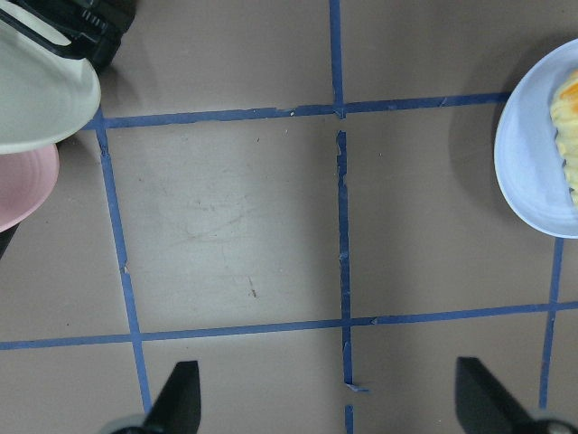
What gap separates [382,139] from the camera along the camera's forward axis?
0.428m

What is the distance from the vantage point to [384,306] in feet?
1.569

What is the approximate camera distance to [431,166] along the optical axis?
43.7cm

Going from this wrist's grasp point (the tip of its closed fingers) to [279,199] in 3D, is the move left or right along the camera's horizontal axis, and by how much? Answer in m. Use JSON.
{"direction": "left", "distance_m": 0.026}

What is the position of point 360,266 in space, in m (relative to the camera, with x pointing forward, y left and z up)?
(0.464, -0.075, -0.056)

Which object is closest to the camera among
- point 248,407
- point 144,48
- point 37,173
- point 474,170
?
point 37,173

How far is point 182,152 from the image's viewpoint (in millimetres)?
424

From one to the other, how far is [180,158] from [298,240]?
0.151m

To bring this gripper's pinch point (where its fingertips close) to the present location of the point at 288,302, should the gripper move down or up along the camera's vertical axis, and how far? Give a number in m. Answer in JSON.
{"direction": "down", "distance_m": 0.039}

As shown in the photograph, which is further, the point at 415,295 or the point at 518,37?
the point at 415,295

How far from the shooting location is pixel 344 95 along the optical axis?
0.414 m

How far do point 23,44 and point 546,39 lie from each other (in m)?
0.483

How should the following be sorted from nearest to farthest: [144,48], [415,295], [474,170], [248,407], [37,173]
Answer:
[37,173], [144,48], [474,170], [415,295], [248,407]

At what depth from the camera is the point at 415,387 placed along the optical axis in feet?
1.668

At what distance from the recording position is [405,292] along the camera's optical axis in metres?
0.474

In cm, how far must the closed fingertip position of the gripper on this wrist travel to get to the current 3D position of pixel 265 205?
29.2

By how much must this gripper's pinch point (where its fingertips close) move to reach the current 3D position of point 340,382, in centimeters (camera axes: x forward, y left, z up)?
(34.2, -4.6, -14.1)

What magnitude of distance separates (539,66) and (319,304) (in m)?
0.326

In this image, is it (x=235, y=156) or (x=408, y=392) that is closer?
(x=235, y=156)

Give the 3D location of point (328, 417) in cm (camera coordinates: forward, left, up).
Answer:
(51.5, -4.4, -24.8)

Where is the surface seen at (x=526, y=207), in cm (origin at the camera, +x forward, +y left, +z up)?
(44.5, -24.9, 0.9)

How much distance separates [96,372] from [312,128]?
14.69 inches

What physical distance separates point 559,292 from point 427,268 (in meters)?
0.161

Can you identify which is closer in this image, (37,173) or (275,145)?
(37,173)

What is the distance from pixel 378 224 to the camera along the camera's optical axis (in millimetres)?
452

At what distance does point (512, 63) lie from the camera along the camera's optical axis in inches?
16.27

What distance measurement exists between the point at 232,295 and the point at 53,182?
21.1 centimetres
